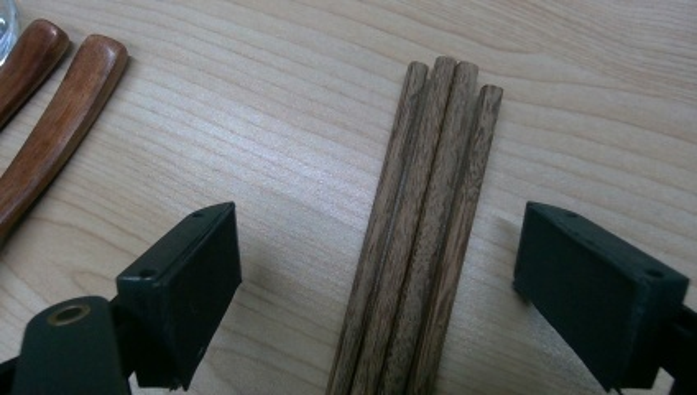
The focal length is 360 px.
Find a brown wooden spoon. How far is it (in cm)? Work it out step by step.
Position in the image: (92, 76)
Opposite edges: (35, 128), (73, 151)
Apparent span = √((73 - 35)² + (151 - 128)²) = 44 px
Physical span ≈ 1.4 cm
Depth = focal length × physical span / apparent span = 360 × 1.4 / 44 = 11.5 cm
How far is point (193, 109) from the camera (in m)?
0.12
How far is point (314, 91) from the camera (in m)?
0.12
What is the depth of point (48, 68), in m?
0.13
